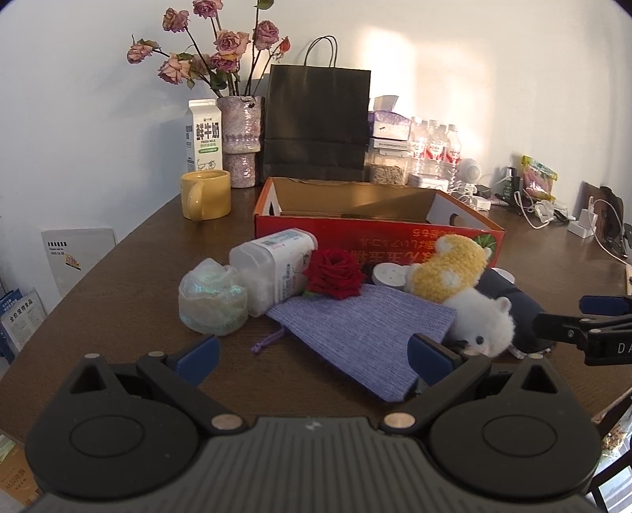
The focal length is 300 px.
Between the surface at column 146, row 80 and the surface at column 482, row 252, the greater distance from the camera belongs to the surface at column 146, row 80.
In camera coordinates, the surface at column 177, row 468 has a depth of 0.041 metres.
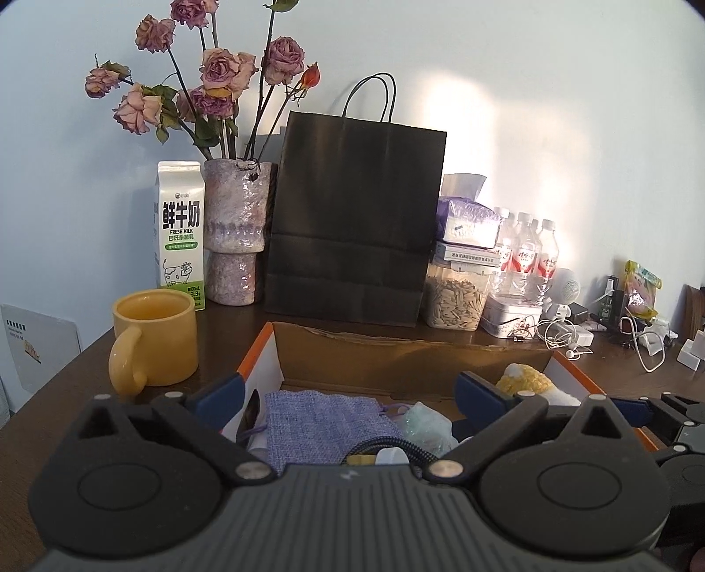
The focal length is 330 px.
Between the surface at column 536, row 286 and the surface at column 296, row 243, the greater distance from the camera belongs to the surface at column 536, row 286.
In camera coordinates, the surface at column 372, row 223 has a depth of 0.498 metres.
